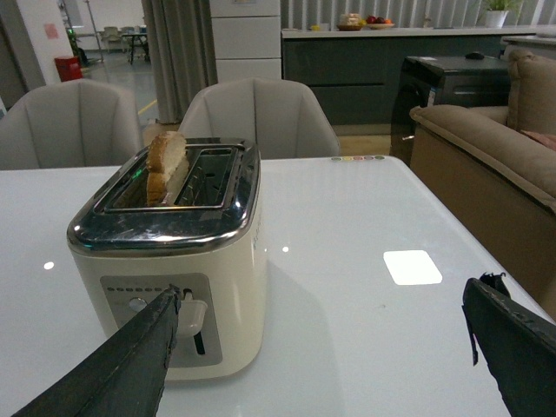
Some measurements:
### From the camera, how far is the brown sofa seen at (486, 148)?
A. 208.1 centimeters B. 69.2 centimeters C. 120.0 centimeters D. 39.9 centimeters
C

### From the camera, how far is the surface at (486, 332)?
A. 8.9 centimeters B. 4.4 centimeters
A

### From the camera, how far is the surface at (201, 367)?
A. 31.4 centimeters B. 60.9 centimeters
A

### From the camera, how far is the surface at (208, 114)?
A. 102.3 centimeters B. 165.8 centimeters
A

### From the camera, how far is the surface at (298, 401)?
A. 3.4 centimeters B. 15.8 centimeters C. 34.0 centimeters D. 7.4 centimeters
C

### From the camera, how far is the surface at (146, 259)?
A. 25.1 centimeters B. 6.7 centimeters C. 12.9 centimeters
A

